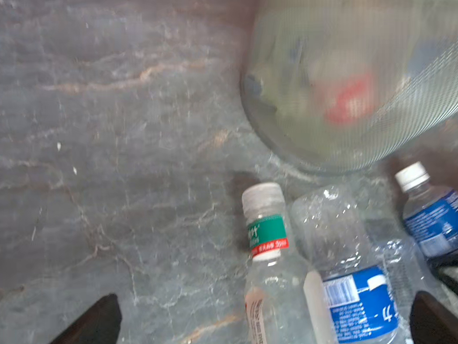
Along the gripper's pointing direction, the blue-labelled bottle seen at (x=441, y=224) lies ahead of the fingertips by 17.1 cm.
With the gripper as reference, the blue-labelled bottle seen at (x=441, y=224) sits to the right.
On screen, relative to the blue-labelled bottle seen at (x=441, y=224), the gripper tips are lower.
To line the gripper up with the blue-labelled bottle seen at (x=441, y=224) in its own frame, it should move 18.2 cm to the right and 12.0 cm down.
